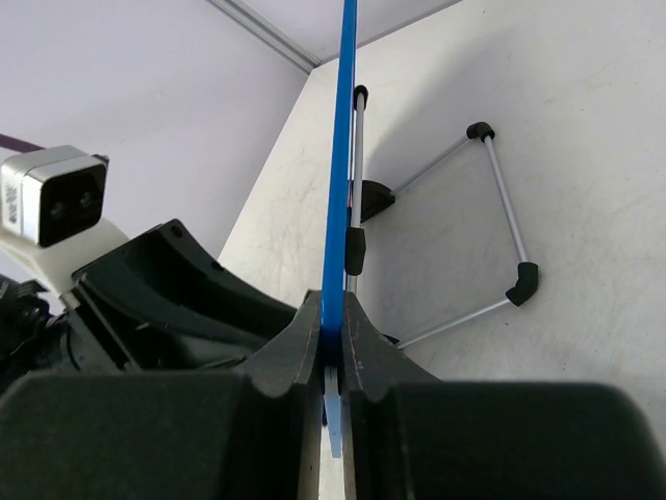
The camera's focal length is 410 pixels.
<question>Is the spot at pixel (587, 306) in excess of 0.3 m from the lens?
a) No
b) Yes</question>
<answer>a</answer>
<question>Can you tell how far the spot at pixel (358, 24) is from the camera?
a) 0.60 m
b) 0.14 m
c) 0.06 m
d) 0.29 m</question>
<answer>a</answer>
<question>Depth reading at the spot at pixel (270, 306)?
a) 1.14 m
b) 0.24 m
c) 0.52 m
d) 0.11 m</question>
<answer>b</answer>
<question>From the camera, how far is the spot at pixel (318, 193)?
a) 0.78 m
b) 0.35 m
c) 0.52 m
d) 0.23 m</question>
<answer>c</answer>
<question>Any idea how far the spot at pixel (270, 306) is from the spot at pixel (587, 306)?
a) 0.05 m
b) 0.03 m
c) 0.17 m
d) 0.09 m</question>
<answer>c</answer>
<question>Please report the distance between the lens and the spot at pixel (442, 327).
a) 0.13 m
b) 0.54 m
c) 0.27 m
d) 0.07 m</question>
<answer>c</answer>
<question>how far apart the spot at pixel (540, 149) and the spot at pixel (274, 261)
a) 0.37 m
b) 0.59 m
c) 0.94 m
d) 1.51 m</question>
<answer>a</answer>
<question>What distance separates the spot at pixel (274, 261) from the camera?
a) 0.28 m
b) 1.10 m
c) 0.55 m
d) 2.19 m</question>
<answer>c</answer>
